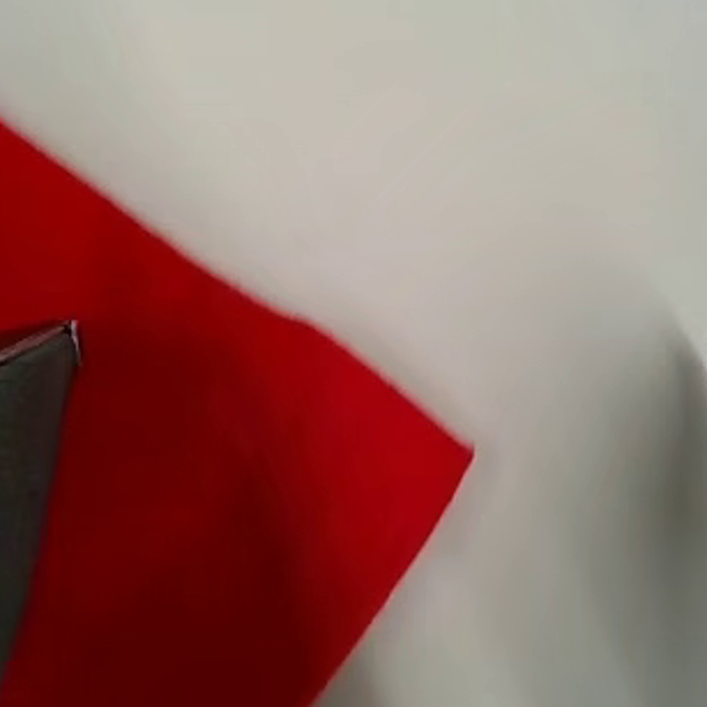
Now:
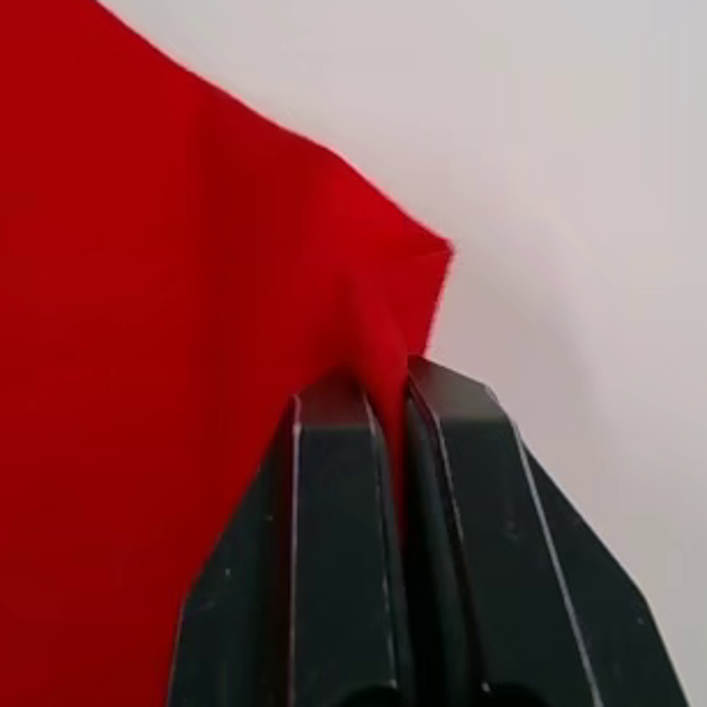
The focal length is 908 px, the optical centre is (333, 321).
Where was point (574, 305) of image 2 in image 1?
[235, 228]
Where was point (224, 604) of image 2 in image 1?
on the gripper
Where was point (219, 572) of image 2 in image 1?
on the gripper
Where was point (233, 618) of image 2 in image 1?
on the gripper
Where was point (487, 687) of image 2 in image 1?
on the gripper
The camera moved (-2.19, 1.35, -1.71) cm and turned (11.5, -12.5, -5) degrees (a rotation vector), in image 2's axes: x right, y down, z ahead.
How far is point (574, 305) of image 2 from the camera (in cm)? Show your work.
Match in image 1: (235, 228)
Lens distortion: small
Corrected for the turn = (235, 228) rotated by (-11.5, 12.5, 5) degrees = (435, 412)
Disparity in x = 435 - 574 = -139 px
Pixels from centre = 435 - 333 = 102 px
Depth = (focal length * move right - pixels from centre * move ahead) / disparity = (908 * (-2.19) - 102 * (-1.71)) / (-139) = (-1988.52 - (-174.42)) / (-139) = -1814.1 / (-139) = 13.1 cm
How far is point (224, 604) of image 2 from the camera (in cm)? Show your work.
Match in image 1: it moves with the camera, so can't triangulate
Depth by eye ≈ 6.2 cm
